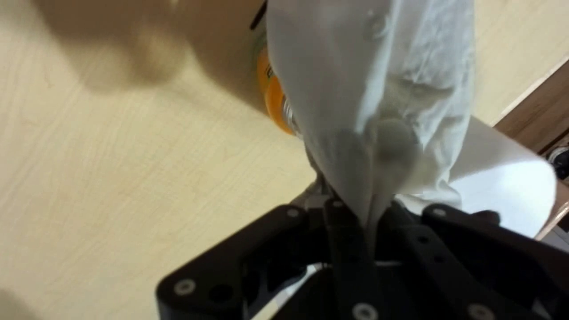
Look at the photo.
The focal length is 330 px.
Q: Estimate the camera's range to point <118, 269>. [mm] Tell me briefly.
A: Maybe 620 mm.
Q: How far off is point <123, 297> from whoever took this picture, in mm? Tell me briefly.
A: Approximately 669 mm.
Q: Estimate depth: point <235, 296>. [mm] Tell me briefly.
A: Roughly 87 mm from the viewpoint.
Q: Depth estimate for point <424, 125>, please. [mm] Tell me briefly.
A: Approximately 131 mm.
Q: Tell me: point <291, 152> or point <43, 49>, which is nearer the camera? Tell me briefly.
A: Point <43, 49>, it seems.
